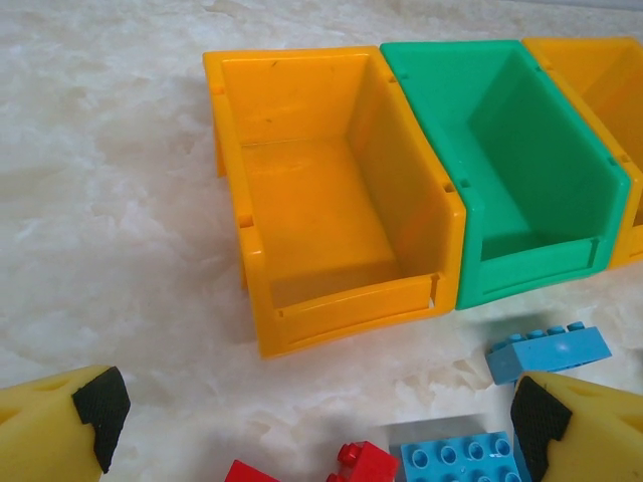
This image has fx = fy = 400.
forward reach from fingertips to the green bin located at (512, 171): 25 centimetres
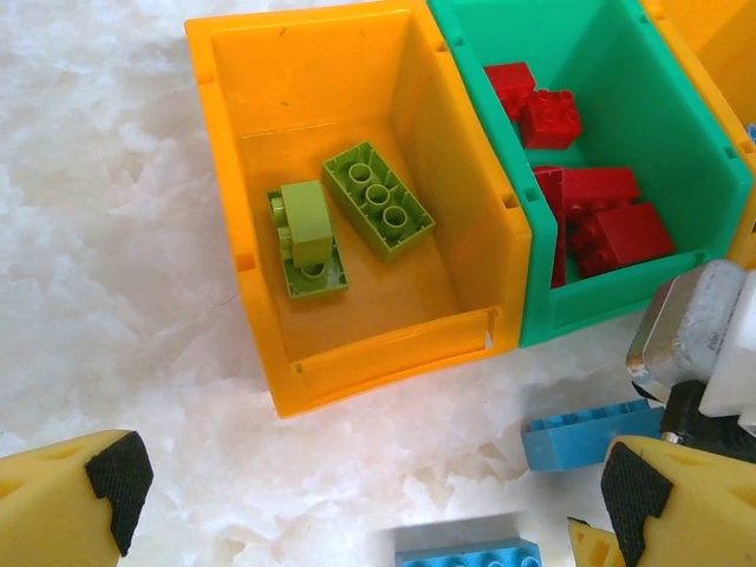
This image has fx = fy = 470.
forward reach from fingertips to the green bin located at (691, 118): 18 centimetres
